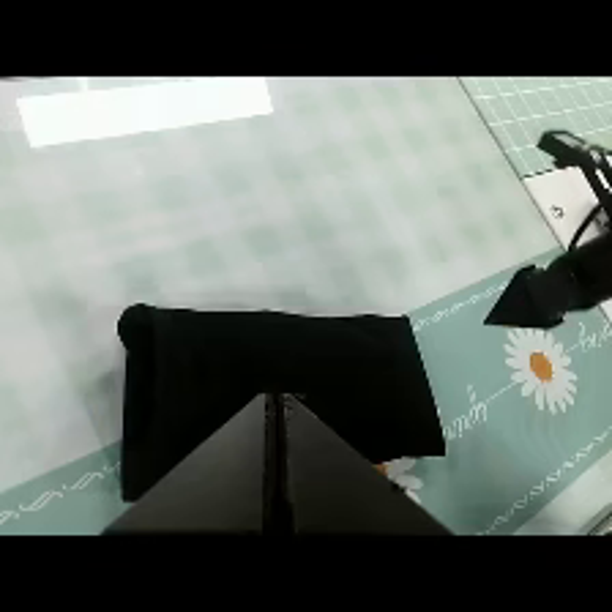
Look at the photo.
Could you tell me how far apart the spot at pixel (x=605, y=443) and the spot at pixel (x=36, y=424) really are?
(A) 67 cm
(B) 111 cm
A

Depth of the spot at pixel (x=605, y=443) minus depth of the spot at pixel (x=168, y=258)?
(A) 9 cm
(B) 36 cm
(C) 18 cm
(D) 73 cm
C

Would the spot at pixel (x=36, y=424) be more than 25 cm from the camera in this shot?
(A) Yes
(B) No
A

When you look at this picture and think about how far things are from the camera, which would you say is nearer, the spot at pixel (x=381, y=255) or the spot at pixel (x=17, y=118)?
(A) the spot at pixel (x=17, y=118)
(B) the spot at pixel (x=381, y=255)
A

